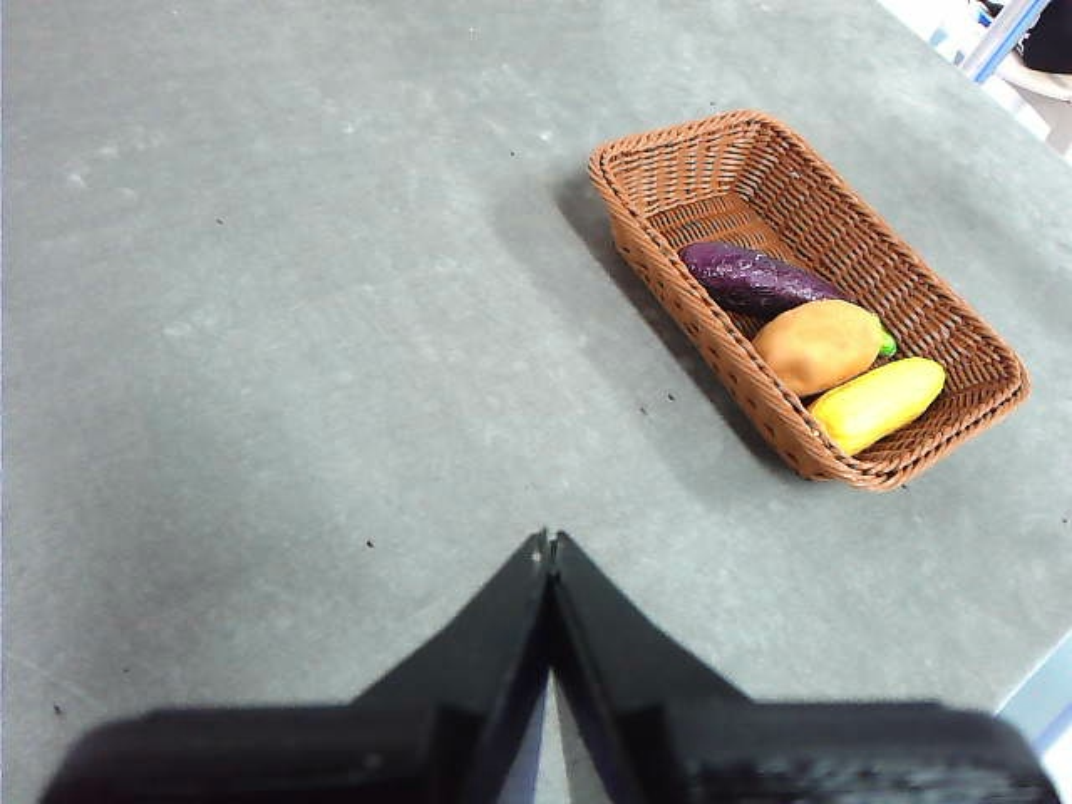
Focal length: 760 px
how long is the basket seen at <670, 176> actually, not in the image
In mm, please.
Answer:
295 millimeters
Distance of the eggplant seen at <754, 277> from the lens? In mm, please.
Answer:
516 millimeters
